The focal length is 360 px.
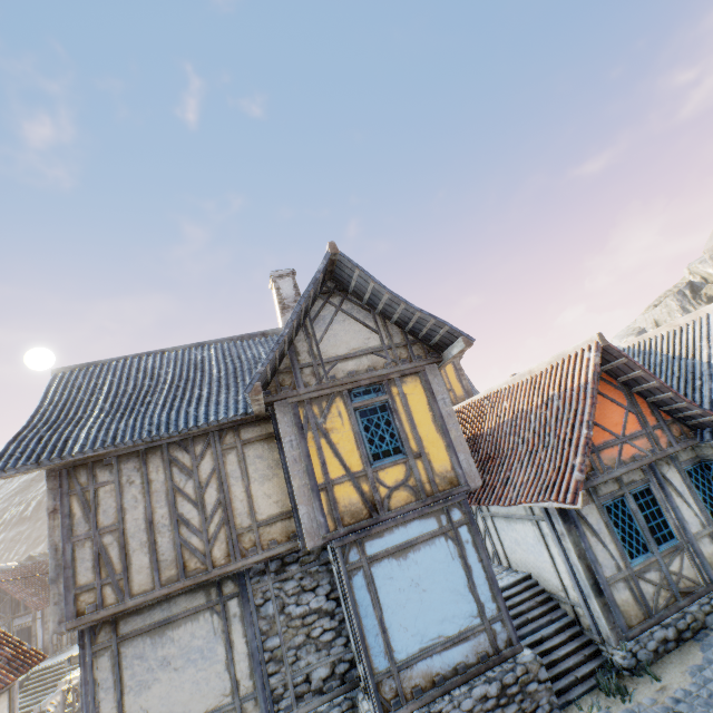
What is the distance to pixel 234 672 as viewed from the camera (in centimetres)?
712

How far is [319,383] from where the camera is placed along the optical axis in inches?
317

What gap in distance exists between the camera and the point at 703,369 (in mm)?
9391

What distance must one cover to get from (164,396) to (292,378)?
3.43 metres

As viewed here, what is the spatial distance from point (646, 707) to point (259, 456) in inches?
328

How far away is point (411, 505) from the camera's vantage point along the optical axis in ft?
24.7

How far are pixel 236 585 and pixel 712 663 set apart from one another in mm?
9208

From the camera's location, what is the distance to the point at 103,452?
7.25 metres

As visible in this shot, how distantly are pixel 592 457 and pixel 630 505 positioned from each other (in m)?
1.72

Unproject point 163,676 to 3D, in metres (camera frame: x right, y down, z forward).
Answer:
(-3.75, 6.21, 6.91)

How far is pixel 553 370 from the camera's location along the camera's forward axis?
31.1 feet

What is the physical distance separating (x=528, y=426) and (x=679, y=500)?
3680mm

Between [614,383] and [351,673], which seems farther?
[614,383]

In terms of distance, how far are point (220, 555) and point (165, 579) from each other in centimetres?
104

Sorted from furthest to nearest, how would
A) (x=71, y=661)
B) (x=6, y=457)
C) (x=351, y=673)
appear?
(x=71, y=661)
(x=351, y=673)
(x=6, y=457)

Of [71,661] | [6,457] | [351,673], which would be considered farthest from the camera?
[71,661]

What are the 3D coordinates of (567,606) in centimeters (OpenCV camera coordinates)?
(481, 569, 812)

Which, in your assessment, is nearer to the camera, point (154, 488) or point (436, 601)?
point (436, 601)

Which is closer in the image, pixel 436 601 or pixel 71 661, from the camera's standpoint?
pixel 436 601

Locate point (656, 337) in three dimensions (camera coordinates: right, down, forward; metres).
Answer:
(9.51, -0.62, 11.29)

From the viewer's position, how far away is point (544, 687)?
6535mm

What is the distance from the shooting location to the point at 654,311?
42.8 m

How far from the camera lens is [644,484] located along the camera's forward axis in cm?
854
